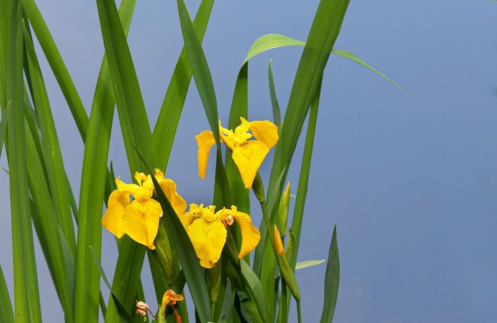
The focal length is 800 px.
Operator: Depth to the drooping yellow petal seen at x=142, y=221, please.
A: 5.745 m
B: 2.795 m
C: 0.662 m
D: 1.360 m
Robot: C
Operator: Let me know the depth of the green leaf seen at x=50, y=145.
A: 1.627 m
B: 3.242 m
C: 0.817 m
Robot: C
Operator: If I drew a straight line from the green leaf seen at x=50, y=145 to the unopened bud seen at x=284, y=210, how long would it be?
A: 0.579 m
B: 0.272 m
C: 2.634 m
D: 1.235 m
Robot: B
